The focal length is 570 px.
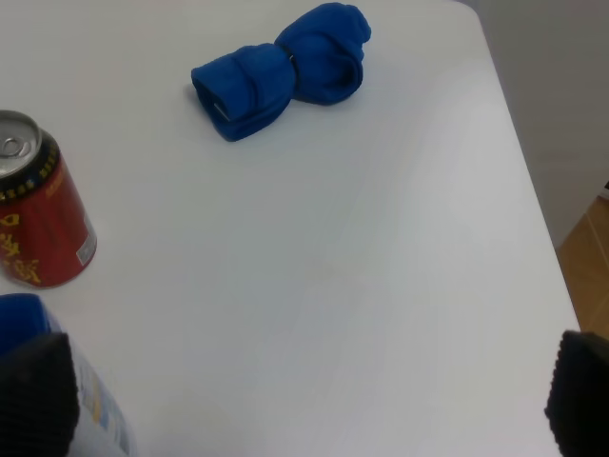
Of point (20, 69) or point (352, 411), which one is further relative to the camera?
point (20, 69)

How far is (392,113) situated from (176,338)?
0.288 metres

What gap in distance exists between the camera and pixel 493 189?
0.476m

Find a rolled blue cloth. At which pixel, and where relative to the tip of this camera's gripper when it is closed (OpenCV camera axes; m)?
(285, 70), offset (-0.019, -0.168, 0.370)

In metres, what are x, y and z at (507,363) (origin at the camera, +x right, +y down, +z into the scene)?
(0.135, 0.086, 0.381)

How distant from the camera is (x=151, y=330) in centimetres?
39.0

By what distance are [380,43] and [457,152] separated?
16.8 centimetres

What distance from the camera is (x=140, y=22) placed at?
0.610m

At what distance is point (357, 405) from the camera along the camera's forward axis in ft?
1.185

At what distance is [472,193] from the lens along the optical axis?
0.474m

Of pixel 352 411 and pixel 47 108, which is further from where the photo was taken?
pixel 47 108

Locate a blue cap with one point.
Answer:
[21,318]

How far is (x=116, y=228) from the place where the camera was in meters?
0.444

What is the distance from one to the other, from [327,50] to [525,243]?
0.763ft

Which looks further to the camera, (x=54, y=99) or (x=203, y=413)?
(x=54, y=99)

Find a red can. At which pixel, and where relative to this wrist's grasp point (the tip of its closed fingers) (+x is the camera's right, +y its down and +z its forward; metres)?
(39, 219), offset (-0.164, -0.038, 0.231)

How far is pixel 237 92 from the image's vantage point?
0.476 metres

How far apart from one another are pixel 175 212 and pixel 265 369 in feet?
0.500

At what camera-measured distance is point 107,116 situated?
1.703 feet

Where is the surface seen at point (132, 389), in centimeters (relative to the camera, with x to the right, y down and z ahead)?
(-10.7, 9.9, 36.4)
